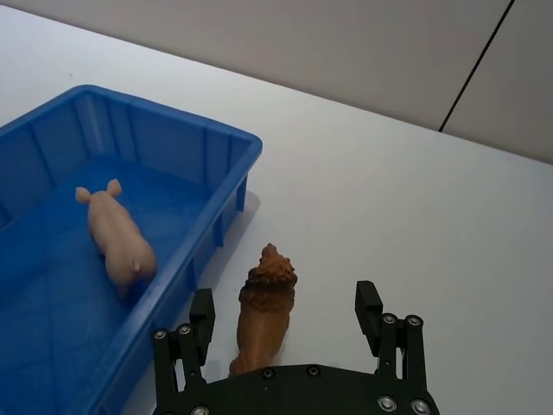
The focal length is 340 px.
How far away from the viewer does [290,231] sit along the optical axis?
0.318 m

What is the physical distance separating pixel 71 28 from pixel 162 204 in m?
0.437

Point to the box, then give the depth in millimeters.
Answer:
(174, 121), 295 millimeters

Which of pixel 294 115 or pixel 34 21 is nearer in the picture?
pixel 294 115

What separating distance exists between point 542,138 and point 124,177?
0.542 m

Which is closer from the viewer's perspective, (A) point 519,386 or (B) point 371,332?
(B) point 371,332

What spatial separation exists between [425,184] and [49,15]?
651 millimetres

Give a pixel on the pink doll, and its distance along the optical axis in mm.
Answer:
(117, 238), 219 mm

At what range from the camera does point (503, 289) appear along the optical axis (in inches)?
12.12

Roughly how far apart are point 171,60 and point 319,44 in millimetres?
227

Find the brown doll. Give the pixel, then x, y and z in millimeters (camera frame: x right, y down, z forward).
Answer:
[266,312], at (-5, 61, 197)

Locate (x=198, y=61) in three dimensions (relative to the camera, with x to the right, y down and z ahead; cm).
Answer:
(-12.3, -23.6, 54.6)

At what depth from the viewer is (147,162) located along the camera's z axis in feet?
1.103

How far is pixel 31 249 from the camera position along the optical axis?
25.7 cm

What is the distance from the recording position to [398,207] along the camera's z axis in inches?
14.37

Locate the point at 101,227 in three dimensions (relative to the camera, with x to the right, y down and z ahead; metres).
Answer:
(-0.116, 0.013, 0.226)

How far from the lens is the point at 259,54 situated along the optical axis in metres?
0.510

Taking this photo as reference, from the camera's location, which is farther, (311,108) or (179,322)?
(311,108)

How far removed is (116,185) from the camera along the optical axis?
25.3cm

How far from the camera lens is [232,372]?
7.20 inches
